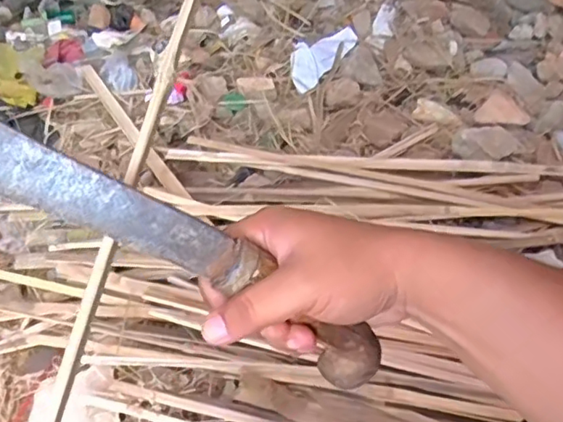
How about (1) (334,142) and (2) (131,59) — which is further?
(2) (131,59)

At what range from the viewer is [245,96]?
3.554 ft

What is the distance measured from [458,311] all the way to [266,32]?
101.1cm

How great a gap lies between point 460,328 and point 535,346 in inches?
1.49

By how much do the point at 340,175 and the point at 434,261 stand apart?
0.619 metres

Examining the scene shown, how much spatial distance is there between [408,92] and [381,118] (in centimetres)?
8.9

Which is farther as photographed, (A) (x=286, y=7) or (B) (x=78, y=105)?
(A) (x=286, y=7)

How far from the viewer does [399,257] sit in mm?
313

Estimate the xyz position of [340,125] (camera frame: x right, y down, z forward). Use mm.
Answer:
(107, -154, 1044)

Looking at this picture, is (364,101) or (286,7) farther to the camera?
(286,7)

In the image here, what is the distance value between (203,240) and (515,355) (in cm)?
17.7

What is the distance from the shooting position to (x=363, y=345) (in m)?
0.349

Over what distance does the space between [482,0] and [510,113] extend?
1.216ft

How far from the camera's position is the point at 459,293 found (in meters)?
0.310

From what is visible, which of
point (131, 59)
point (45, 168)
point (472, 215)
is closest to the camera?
point (45, 168)

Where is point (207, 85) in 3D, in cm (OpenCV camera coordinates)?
(-13.7, -23.4, 107.4)

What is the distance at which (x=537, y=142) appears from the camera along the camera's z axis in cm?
97.9

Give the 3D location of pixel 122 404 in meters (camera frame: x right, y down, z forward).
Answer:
(-0.204, 0.249, 0.745)

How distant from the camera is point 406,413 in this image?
2.290 ft

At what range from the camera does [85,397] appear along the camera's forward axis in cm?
74.9

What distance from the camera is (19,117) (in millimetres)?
1081

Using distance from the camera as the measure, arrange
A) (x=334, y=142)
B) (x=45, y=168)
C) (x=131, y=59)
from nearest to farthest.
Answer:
(x=45, y=168) → (x=334, y=142) → (x=131, y=59)

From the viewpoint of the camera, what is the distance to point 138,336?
0.787 metres
